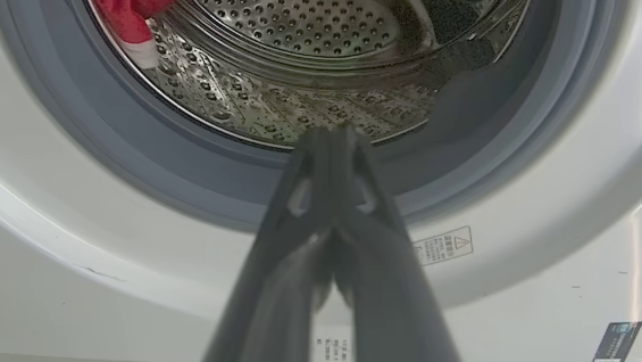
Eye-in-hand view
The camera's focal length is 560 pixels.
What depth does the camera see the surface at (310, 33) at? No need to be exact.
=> about 0.73 m
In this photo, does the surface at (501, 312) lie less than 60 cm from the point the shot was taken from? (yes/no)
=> yes
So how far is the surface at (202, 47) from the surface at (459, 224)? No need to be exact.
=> about 0.44 m
